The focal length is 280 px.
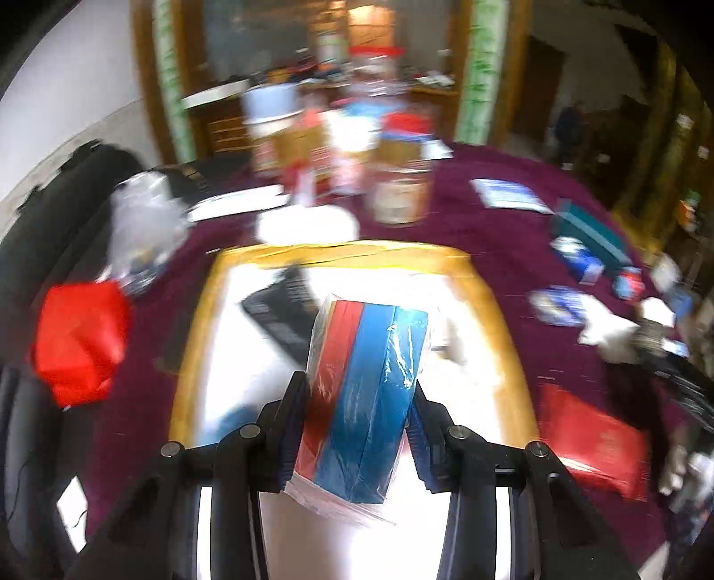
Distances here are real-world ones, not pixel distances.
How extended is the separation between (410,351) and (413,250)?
6.79 inches

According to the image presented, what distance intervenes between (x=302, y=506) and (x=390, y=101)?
0.52 metres

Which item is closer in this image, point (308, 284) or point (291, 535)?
point (291, 535)

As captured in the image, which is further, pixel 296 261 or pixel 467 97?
pixel 467 97

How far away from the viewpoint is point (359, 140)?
1.020 feet

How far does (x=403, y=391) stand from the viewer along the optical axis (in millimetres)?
94

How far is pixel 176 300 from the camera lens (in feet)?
0.82

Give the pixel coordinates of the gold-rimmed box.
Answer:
[197,321]

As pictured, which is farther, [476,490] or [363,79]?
[363,79]

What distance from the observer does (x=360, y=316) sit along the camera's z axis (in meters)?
0.11

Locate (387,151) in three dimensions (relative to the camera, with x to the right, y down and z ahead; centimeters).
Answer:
(3.8, -17.0, 26.4)

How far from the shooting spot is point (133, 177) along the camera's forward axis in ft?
2.23

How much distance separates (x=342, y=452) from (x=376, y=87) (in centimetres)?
46.3

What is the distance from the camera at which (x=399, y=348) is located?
0.320 ft

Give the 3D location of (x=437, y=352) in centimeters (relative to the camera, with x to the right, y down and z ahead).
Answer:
(6.5, 3.5, 20.5)

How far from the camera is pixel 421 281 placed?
0.818 feet

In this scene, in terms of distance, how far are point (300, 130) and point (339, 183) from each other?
0.321ft

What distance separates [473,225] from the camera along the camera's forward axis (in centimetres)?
35.8
